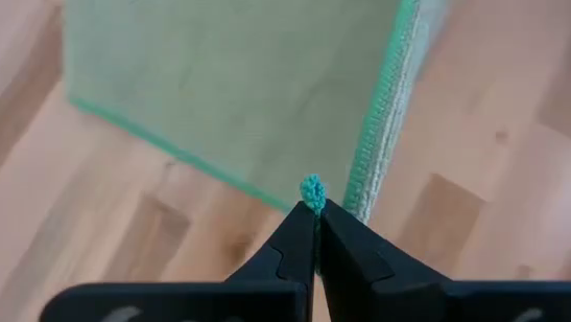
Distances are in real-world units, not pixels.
What's the as-the-crow-flies distance from point (537,254) to point (396,148)?

Just about 13.0 cm.

If you measured straight from point (347,165) to point (182,269) with a ruler, what would you get?

Straight line: 13.5 cm.

distance camera point (156,135)

About 23.4 cm.

If I'm looking through this camera, how far away is point (182,269)?

Point (182,269) sits about 23.0 cm away.

Depth to point (347,165), please.

24.2 cm from the camera.

Tell me the distance from the camera to point (396,148).

24.5 cm, roughly.

In this picture, how far from the camera is point (415,178)?

Depth: 24.5 cm.

Quick one: depth of point (54,71)?

23.1 cm from the camera.

